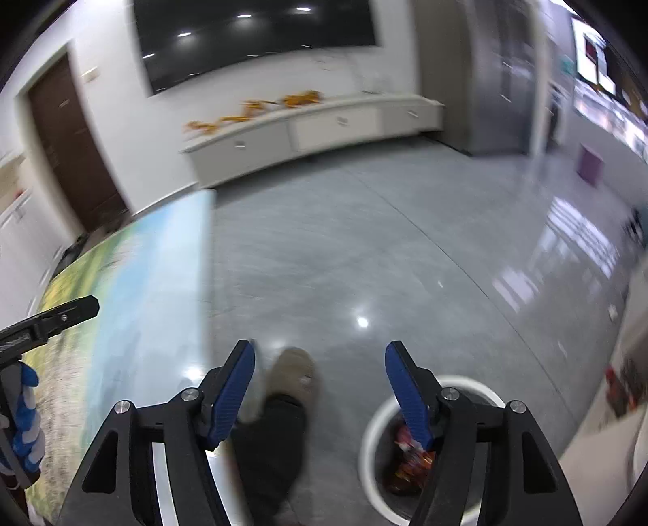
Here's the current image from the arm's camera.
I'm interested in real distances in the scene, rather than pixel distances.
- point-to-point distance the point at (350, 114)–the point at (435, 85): 822 millimetres.
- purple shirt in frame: No.
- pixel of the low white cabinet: (316, 130)
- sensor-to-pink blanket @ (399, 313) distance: Not found.
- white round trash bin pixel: (375, 437)
